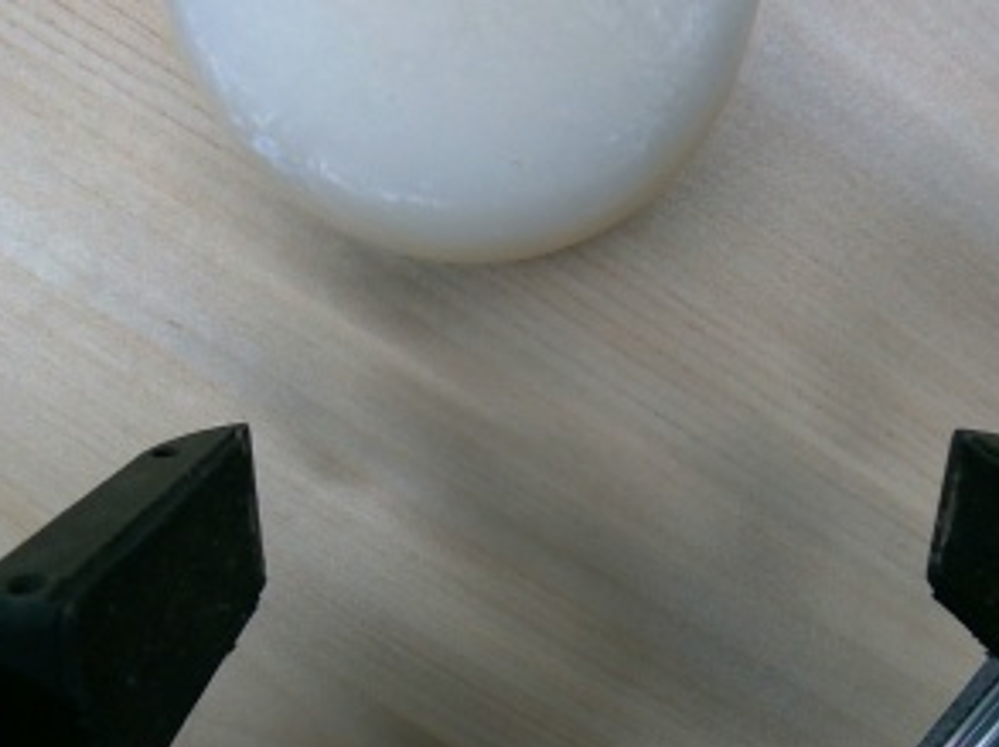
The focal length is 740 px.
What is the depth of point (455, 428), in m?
0.12
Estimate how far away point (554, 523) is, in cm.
12.7
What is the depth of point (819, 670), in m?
0.13
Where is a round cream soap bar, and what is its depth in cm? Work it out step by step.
Location: (468, 127)
Edge pixels: (240, 131), (704, 131)
Span in the image = 704 − 240 = 464 px
Real span ≈ 5.0 cm
Depth = focal length × real span / span in the image = 740 × 5.0 / 464 = 8.0 cm
